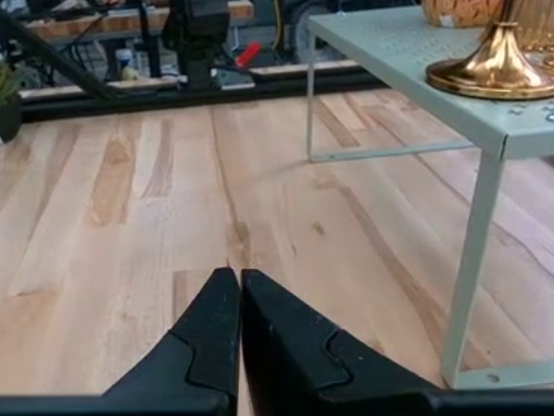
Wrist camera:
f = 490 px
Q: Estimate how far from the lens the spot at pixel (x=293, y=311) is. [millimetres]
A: Close to 84 millimetres.
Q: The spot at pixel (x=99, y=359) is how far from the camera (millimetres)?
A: 299 millimetres, roughly.
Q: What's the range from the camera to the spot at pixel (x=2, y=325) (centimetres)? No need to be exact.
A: Around 32 centimetres.
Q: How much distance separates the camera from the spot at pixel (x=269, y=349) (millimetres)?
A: Looks like 81 millimetres.
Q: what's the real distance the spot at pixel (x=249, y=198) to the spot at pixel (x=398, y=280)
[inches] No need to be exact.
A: ~7 inches
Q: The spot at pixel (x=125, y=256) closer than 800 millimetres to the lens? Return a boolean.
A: True
